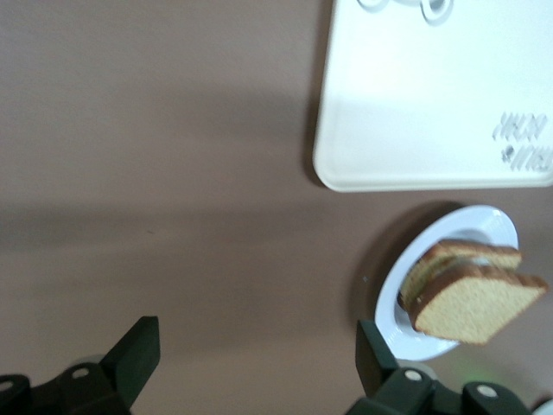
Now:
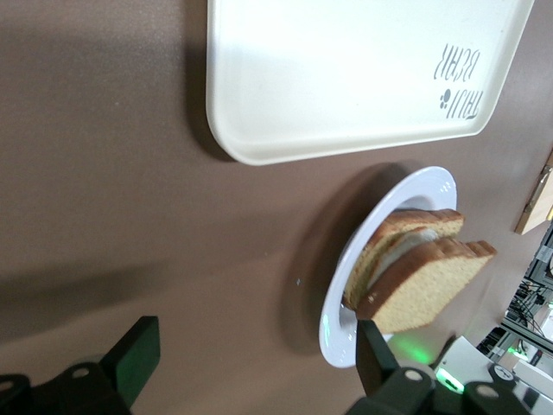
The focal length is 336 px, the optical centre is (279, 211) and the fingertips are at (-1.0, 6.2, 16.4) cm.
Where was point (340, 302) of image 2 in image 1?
[396, 301]
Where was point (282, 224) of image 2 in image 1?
[355, 234]
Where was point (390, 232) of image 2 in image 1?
[443, 253]
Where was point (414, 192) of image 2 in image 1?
[468, 225]
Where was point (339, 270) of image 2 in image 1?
[392, 273]
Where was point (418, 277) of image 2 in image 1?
[458, 289]
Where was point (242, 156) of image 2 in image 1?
[330, 184]
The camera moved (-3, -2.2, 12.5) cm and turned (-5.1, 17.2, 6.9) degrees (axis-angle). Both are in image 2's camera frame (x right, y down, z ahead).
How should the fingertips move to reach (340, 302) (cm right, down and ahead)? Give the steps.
Same point in image 1: (396, 301)
Lens distortion: small
With the camera's turn undone = (396, 301) rotated by (5.1, -17.2, -6.9) degrees = (297, 258)
Parallax in y = 258 − 302 = -44 px
Pixels from centre = 258 − 211 = 47 px
Depth = (focal length × move down − pixels from centre × move ahead) ÷ parallax = (336 × (-2.2) − 47 × 12.5) ÷ (-44) = (-739.2 − 587.5) ÷ (-44) = -1326.7 ÷ (-44) = 30.2 cm
Right of the camera = (x − centre x) × depth ÷ focal length = (340 − 279) × 30.2 ÷ 336 = 5.5 cm
Down from the camera = (y − centre y) × depth ÷ focal length = (302 − 211) × 30.2 ÷ 336 = 8.2 cm
Offset = (right, down, depth) − fingertips = (5.5, 8.2, 30.2) − (-1.0, 6.2, 16.4) = (6.5, 2.0, 13.8) cm
Between the fingers? no
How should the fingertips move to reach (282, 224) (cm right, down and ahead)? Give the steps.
Same point in image 1: (355, 234)
Lens distortion: small
With the camera's turn undone = (355, 234) rotated by (5.1, -17.2, -6.9) degrees = (253, 201)
Parallax in x = 253 − 282 = -29 px
Pixels from centre = 253 − 279 = -26 px
Depth = (focal length × move right − pixels from centre × move ahead) ÷ parallax = (336 × (-3) − (-26) × 12.5) ÷ (-29) = (-1008 − (-325)) ÷ (-29) = -683 ÷ (-29) = 23.6 cm
Right of the camera = (x − centre x) × depth ÷ focal length = (282 − 279) × 23.6 ÷ 336 = 0.2 cm
Down from the camera = (y − centre y) × depth ÷ focal length = (224 − 211) × 23.6 ÷ 336 = 0.9 cm
Offset = (right, down, depth) − fingertips = (0.2, 0.9, 23.6) − (-1.0, 6.2, 16.4) = (1.2, -5.3, 7.2) cm
Between the fingers? no
